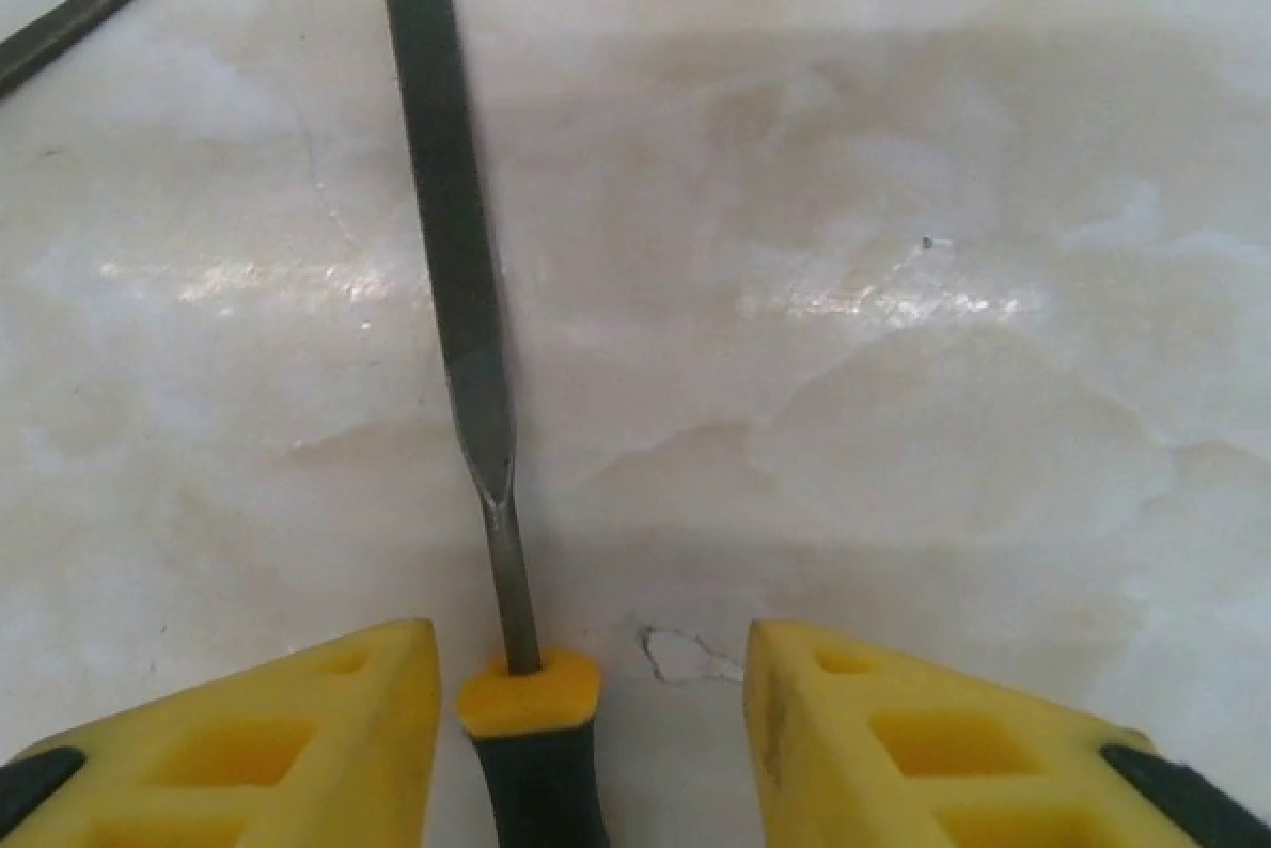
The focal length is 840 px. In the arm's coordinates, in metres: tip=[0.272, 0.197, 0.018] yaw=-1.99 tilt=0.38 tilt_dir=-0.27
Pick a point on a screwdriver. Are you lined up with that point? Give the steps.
Screwdriver: at (528, 710)
Spot straight below the gripper: (598, 619)
Offset right in the image ≈ -0.008 m
Offset up in the image ≈ -0.008 m
Image right, in the arm's axes = (cos(yaw), sin(yaw)) = (cos(-1.99), sin(-1.99)) = (-0.407, -0.913)
Image up, in the arm's axes = (-sin(yaw), cos(yaw)) = (0.913, -0.407)
Move = offset right · image right + offset up · image up = -0.008 · (-0.407, -0.913) + (-0.008) · (0.913, -0.407) = (-0.004, 0.011) m
Target = tip + move = (0.272, 0.197) + (-0.004, 0.011) = (0.268, 0.208) m
Distance to move = √((-0.004)² + 0.011²) = 0.012 m
Lined up (within 0.02 m)? 0.012 < 0.02, so yes
